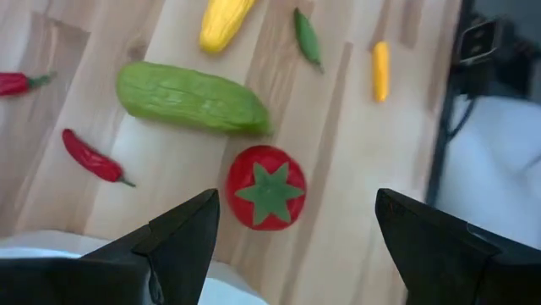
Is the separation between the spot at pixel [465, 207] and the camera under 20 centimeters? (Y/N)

N.

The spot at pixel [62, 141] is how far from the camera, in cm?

21.1 centimeters.

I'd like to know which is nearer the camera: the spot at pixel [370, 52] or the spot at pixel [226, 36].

The spot at pixel [226, 36].

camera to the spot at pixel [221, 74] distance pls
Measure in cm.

25.1 centimeters.

